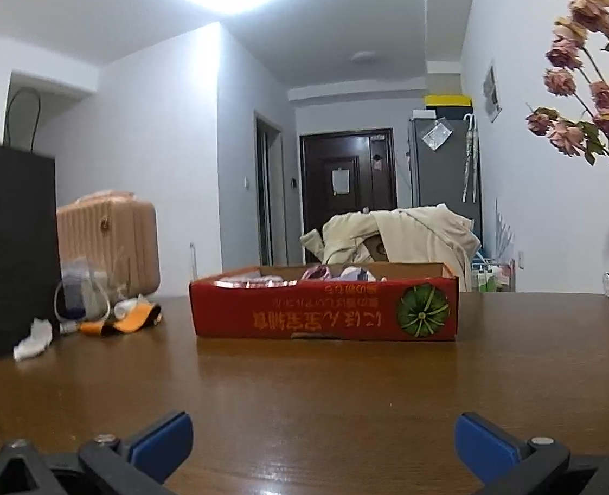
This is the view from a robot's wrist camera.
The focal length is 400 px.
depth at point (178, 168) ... 124.0 inches
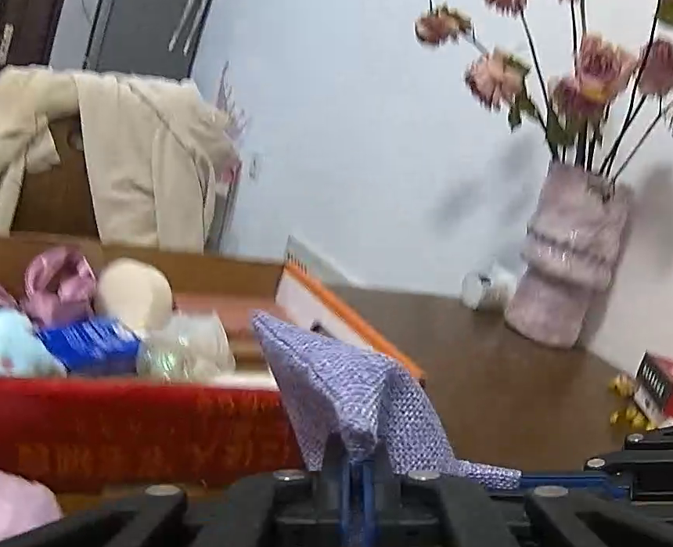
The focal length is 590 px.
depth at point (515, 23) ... 38.5 inches
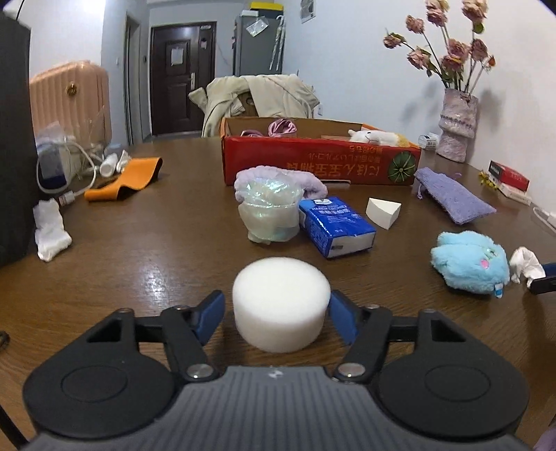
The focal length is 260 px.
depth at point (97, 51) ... 63.8 inches
